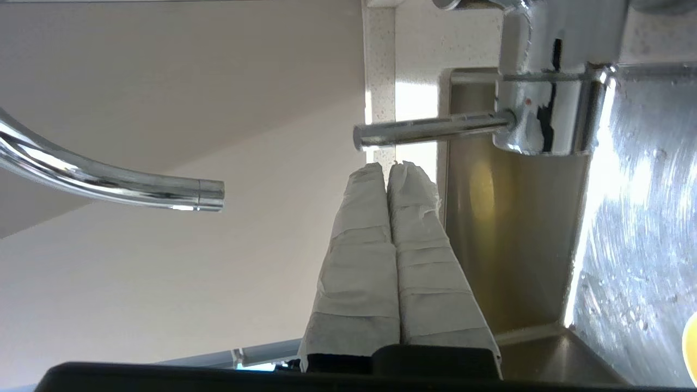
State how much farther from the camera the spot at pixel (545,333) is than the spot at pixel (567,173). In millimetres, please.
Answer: 70 mm
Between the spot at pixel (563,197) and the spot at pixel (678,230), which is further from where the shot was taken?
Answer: the spot at pixel (563,197)
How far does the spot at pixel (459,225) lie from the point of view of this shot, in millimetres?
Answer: 469 mm
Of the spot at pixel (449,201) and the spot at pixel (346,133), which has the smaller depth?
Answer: the spot at pixel (449,201)
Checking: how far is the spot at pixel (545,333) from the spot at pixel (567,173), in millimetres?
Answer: 251 mm
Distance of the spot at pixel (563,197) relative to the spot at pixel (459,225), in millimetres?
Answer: 148 mm
